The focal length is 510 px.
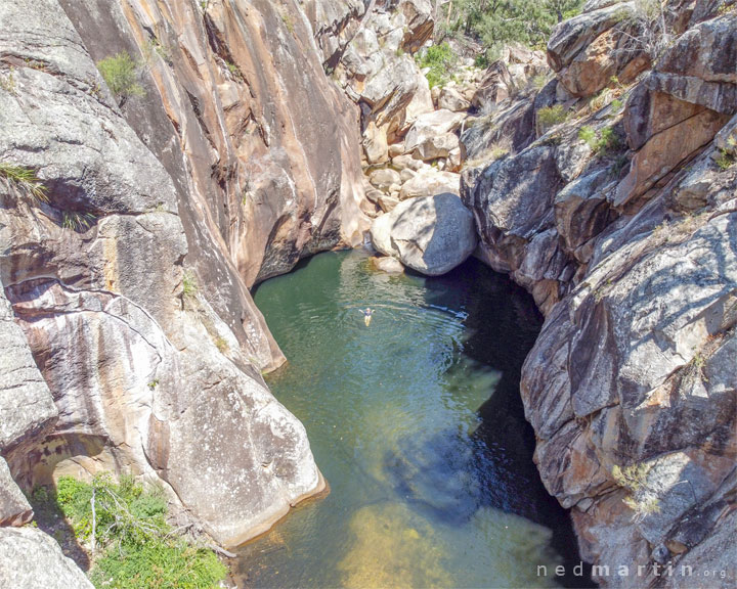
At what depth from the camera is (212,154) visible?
16.4 m

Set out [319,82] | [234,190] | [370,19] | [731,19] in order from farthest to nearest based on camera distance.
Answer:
[370,19], [319,82], [234,190], [731,19]

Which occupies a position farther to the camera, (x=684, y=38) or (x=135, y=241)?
(x=684, y=38)

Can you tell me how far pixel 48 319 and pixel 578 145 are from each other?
1511 centimetres

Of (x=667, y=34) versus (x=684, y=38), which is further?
(x=667, y=34)

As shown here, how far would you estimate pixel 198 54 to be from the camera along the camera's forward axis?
16.6 metres

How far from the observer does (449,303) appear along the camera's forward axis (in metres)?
20.8

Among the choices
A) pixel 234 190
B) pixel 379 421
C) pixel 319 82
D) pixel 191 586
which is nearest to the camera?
pixel 191 586

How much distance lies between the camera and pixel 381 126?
31.5m

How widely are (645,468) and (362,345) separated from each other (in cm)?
1067

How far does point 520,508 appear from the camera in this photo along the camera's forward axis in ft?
34.9

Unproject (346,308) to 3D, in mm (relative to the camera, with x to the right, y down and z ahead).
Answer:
(-877, 550, 20297)

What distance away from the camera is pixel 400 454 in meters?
12.2

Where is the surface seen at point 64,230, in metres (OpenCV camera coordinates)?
(-4.66, -0.98, 7.82)

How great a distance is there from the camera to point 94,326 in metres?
8.30

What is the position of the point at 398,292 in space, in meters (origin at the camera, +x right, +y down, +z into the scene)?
(1.29, -0.07, 21.73)

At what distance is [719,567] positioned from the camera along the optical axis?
6094 millimetres

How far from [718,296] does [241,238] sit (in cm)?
1560

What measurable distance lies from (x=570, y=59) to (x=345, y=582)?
17.6m

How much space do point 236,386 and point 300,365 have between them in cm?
596

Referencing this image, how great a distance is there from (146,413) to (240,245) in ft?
35.2

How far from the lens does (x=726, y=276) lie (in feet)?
24.2

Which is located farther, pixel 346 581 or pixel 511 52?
pixel 511 52
